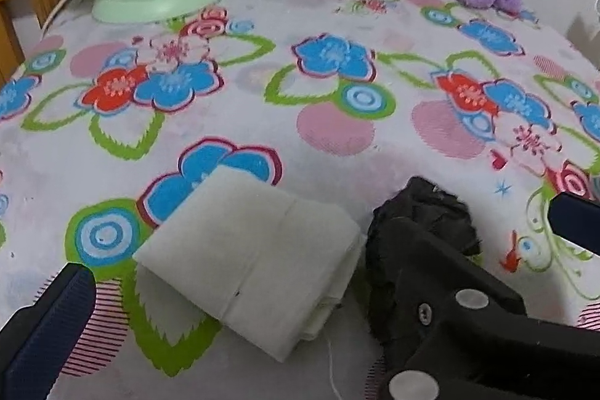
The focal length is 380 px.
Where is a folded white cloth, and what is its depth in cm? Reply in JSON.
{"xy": [259, 271], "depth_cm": 15.7}
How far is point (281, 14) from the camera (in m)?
0.394
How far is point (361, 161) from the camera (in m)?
0.233
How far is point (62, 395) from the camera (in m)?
0.134
